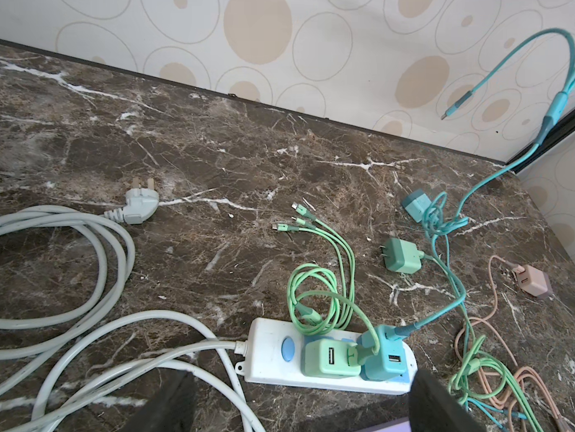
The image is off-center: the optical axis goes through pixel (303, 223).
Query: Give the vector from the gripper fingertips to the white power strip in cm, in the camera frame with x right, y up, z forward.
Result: (-3.3, -7.0, 16.2)
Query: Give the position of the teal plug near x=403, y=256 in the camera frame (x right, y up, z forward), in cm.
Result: (14.5, -4.0, 39.7)
